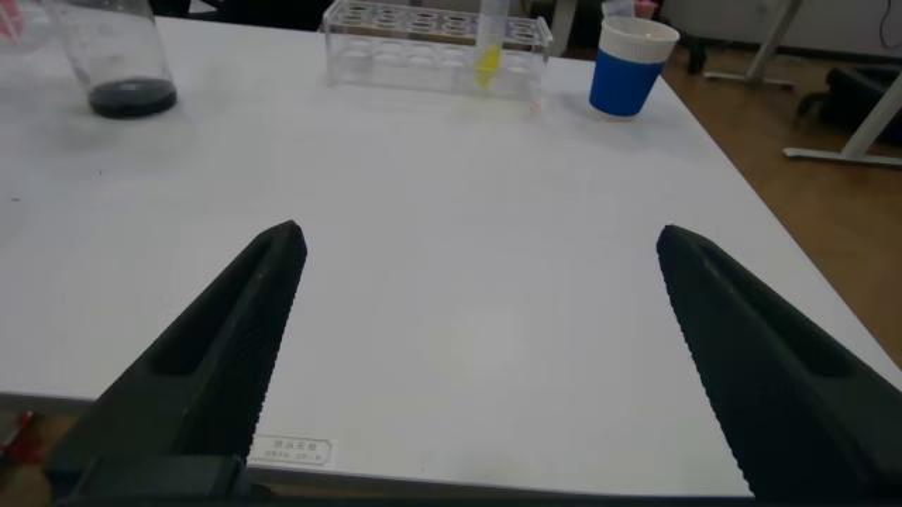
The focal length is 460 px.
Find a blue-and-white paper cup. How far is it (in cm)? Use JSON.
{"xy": [637, 42], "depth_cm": 44.4}
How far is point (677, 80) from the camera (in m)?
2.657
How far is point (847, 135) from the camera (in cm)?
230.9
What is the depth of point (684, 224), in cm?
37.9
